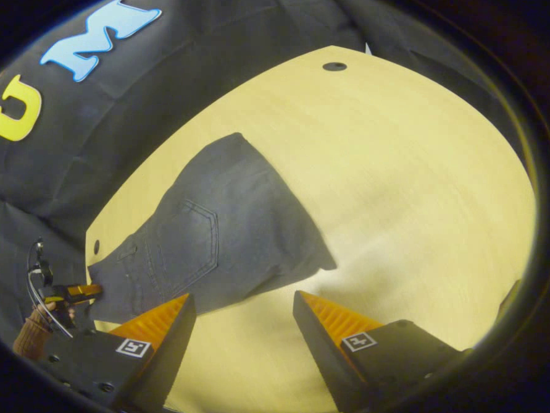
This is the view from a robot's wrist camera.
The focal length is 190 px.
**Range to the surface at (300, 227), in cm?**
20.9 centimeters

**Give the pixel coordinates of the jeans.**
(216, 234)

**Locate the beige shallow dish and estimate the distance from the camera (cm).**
I can't tell, because I don't see any beige shallow dish.

**Is the surface at (218, 191) less than 11 centimeters out from the lens?**
No

